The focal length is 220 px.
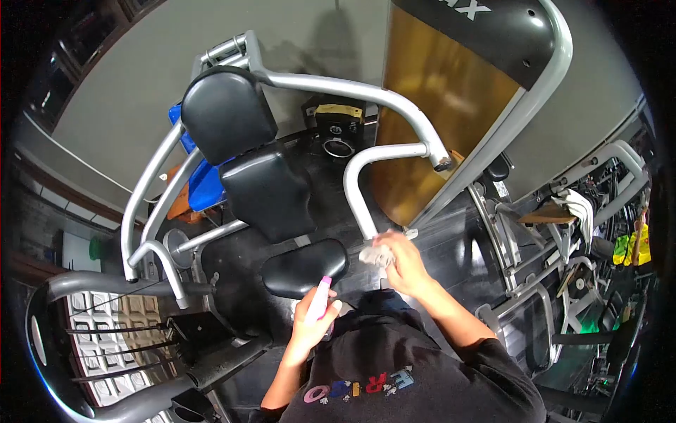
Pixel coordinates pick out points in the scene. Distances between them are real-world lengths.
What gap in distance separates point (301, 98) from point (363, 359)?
1426mm

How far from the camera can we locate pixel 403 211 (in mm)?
1323

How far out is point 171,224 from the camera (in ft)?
4.481

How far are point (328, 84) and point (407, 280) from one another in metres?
0.507

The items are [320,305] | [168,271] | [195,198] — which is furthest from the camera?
[195,198]

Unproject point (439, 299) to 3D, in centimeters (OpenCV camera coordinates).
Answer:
(19.2, 14.2, 35.0)

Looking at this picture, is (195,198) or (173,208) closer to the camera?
(195,198)

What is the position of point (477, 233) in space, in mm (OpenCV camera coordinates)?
(1093, 90, 1417)

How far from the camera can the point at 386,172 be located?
1026mm

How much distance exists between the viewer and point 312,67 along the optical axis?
107.4 centimetres

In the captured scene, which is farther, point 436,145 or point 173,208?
point 173,208

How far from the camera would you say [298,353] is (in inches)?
13.19

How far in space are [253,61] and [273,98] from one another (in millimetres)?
679

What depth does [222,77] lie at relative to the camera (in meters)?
0.405

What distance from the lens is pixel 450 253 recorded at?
1371 millimetres

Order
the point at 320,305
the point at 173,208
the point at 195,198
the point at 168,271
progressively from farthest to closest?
the point at 173,208, the point at 195,198, the point at 168,271, the point at 320,305

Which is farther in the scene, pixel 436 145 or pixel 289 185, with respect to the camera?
pixel 289 185

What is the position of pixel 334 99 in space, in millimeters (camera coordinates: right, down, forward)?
(-10, -763, 1199)

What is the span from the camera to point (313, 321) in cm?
33.4

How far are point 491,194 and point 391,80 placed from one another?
55.36 inches

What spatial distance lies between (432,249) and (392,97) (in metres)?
1.171

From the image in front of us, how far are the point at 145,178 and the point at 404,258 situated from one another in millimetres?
773

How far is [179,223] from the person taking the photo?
148.1 centimetres
